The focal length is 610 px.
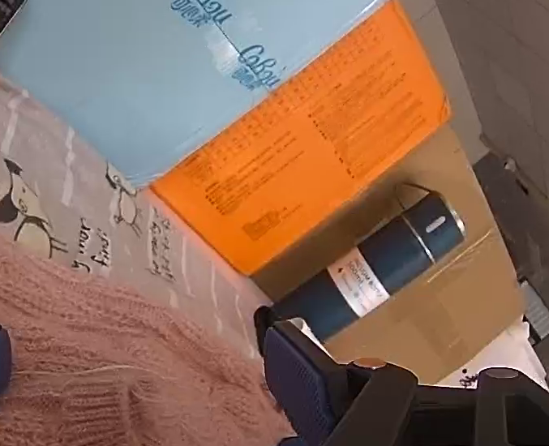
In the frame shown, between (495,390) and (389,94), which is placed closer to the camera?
(495,390)

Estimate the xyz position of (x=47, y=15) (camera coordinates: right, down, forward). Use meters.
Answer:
(-0.127, -0.119, 0.314)

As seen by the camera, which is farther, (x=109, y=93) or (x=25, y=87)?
(x=109, y=93)

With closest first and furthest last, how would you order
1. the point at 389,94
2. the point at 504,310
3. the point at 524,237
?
the point at 389,94 → the point at 504,310 → the point at 524,237

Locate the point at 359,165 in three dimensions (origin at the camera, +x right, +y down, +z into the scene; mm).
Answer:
(89, -58, 621)

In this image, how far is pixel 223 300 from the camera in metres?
0.516

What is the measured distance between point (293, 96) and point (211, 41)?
0.164 metres

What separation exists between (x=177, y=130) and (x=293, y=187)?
18.5 cm

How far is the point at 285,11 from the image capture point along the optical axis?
413mm

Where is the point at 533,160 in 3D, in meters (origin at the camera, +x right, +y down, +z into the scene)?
(2.546, -0.562, 5.500)

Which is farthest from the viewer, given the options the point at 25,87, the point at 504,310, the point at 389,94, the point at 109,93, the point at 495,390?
the point at 504,310

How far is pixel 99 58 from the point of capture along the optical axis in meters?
0.358

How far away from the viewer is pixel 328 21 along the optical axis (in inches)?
17.44

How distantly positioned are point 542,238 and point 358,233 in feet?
20.456

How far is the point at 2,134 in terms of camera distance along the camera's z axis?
31.4 centimetres

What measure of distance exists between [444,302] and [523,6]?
3607 millimetres

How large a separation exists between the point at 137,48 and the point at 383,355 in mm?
600

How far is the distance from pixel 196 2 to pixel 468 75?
583.3cm

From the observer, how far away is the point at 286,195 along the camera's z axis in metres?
0.610

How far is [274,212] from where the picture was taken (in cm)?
61.8

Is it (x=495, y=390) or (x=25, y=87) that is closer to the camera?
(x=495, y=390)

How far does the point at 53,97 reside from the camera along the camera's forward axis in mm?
363

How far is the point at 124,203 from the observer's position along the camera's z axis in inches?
16.12
